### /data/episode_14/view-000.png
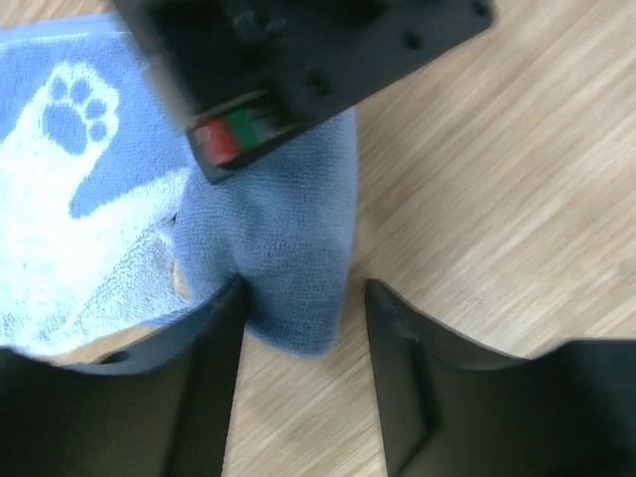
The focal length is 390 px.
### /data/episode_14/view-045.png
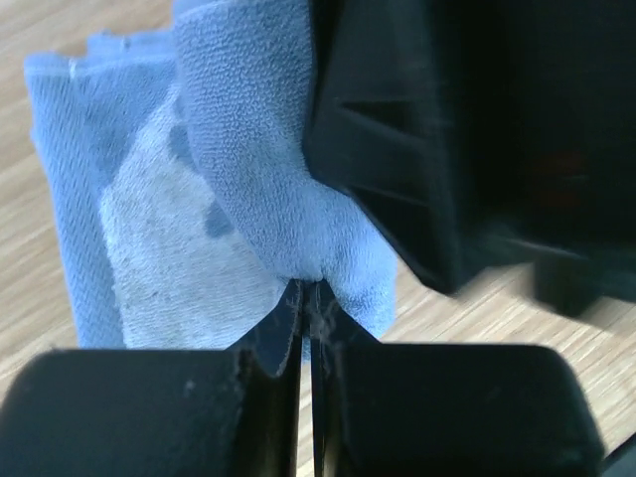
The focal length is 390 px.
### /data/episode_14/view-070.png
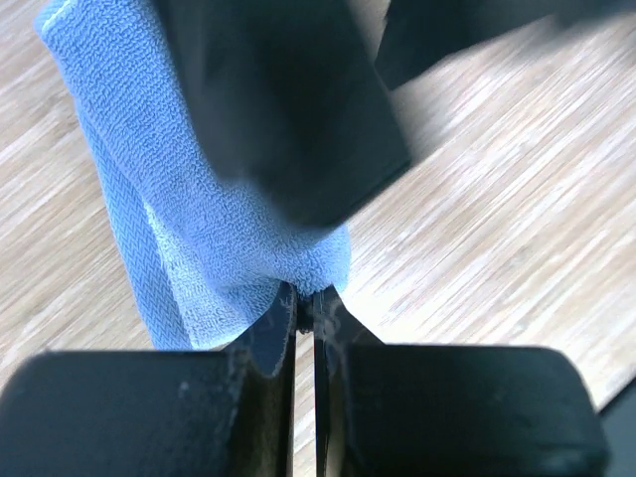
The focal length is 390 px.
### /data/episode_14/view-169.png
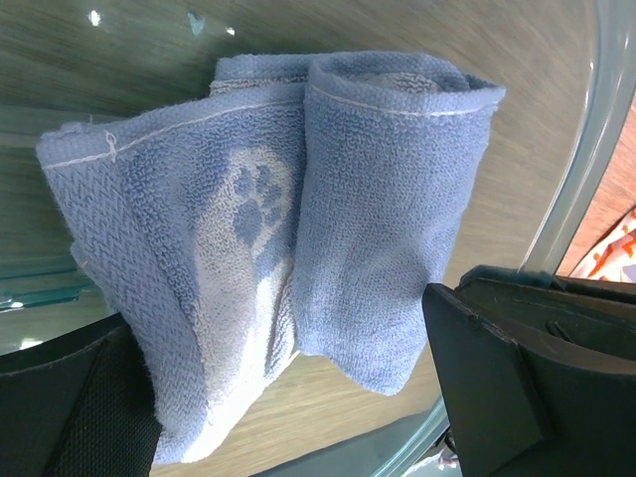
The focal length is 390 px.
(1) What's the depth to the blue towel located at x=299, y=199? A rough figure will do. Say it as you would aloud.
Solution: Fourteen centimetres
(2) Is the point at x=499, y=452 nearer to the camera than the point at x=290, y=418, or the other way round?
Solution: The point at x=499, y=452
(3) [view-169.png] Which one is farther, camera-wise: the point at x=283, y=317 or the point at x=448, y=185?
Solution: The point at x=283, y=317
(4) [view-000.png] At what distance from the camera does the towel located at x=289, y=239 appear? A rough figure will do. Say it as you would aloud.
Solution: Twelve centimetres
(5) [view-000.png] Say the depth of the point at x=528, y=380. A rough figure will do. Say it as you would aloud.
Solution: Four centimetres
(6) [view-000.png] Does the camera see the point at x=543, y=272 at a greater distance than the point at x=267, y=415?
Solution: No
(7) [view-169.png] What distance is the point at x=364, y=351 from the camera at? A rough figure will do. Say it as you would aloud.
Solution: Fifteen centimetres
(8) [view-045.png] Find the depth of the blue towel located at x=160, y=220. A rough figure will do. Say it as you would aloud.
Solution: Sixteen centimetres
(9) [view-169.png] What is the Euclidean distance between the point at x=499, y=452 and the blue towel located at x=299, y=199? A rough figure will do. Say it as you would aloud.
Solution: Nine centimetres
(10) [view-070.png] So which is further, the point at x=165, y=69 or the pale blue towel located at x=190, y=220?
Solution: The pale blue towel located at x=190, y=220
